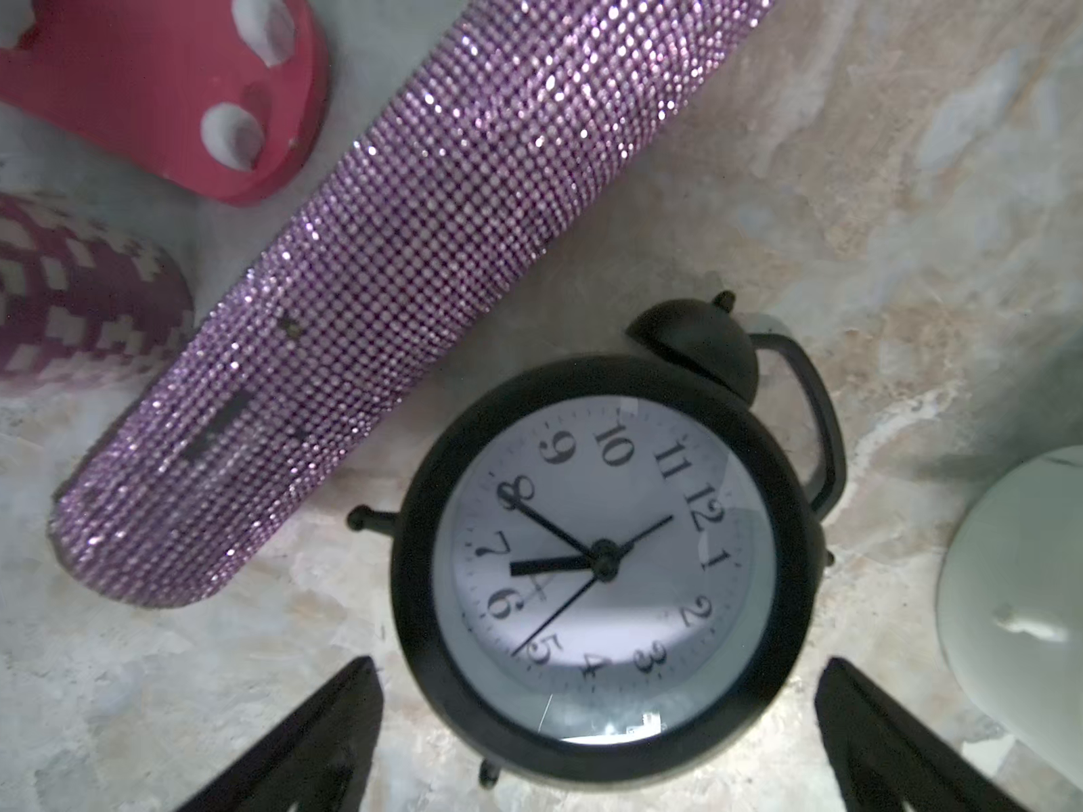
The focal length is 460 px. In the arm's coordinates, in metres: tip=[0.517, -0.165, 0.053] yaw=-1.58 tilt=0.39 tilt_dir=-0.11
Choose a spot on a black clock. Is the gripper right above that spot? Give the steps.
Black clock: at (604, 554)
Spot straight below the gripper: (598, 659)
Offset right in the image ≈ 0.002 m
Offset up in the image ≈ 0.022 m
Image right, in the arm's axes = (cos(yaw), sin(yaw)) = (cos(-1.58), sin(-1.58)) = (-0.009, -1.000)
Image up, in the arm's axes = (-sin(yaw), cos(yaw)) = (1.000, -0.009)
Move = offset right × image right + offset up × image up = 0.002 × (-0.009, -1.000) + 0.022 × (1.000, -0.009) = (0.022, -0.002) m
Goal = tip + move = (0.517, -0.165) + (0.022, -0.002) = (0.539, -0.167) m
Distance to move = √(0.022² + (-0.002)²) = 0.022 m
Lined up (within 0.02 m)? 0.022 ≥ 0.02, so no
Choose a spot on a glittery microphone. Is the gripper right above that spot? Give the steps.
Glittery microphone: at (392, 281)
Spot straight below the gripper: (598, 659)
Offset right in the image ≈ -0.042 m
Offset up in the image ≈ 0.077 m
Image right, in the arm's axes = (cos(yaw), sin(yaw)) = (cos(-1.58), sin(-1.58)) = (-0.009, -1.000)
Image up, in the arm's axes = (-sin(yaw), cos(yaw)) = (1.000, -0.009)
Move = offset right × image right + offset up × image up = -0.042 × (-0.009, -1.000) + 0.077 × (1.000, -0.009) = (0.077, 0.041) m
Goal = tip + move = (0.517, -0.165) + (0.077, 0.041) = (0.594, -0.124) m
Distance to move = √(0.077² + 0.041²) = 0.087 m
Lined up (within 0.02 m)? 0.087 ≥ 0.02, so no
